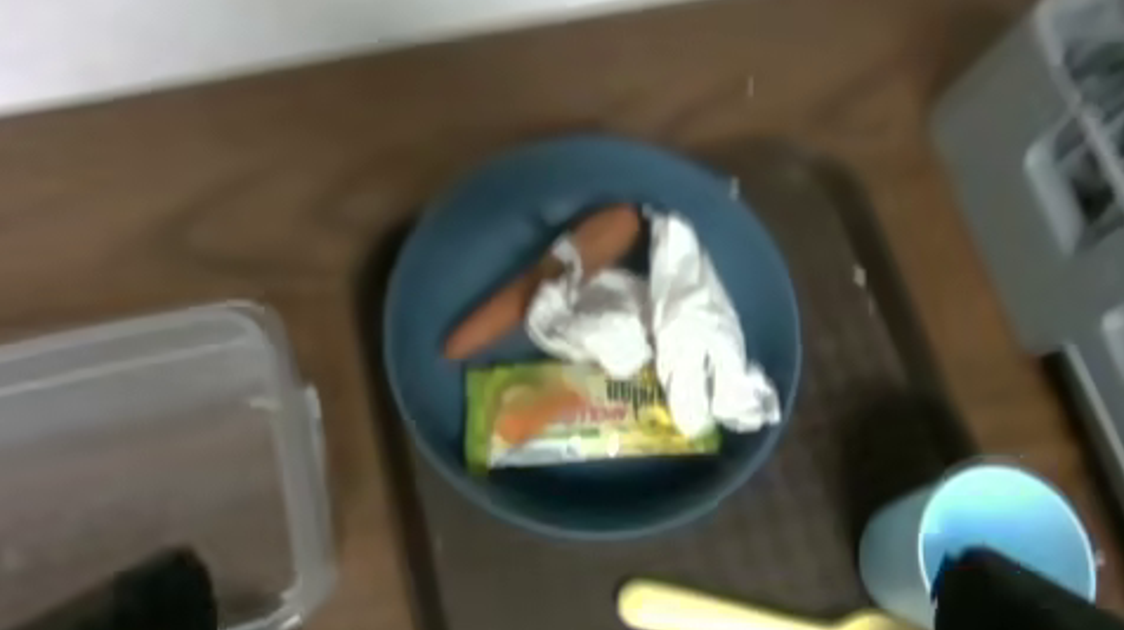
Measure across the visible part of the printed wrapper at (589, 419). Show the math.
True span ≈ 4.7 cm
Endpoints: (585, 366), (593, 458)
Span in pixels = √((593 − 585)² + (458 − 366)²) = 92 px
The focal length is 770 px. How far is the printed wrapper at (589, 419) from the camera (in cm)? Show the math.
Distance = focal length × true span / span in pixels = 770 × 4.7 / 92 = 39.3 cm
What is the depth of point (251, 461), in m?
0.388
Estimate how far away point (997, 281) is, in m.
0.445
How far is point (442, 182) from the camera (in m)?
0.448
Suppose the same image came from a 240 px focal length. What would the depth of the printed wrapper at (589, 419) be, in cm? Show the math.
Distance = focal length × true span / span in pixels = 240 × 4.7 / 92 = 12.3 cm
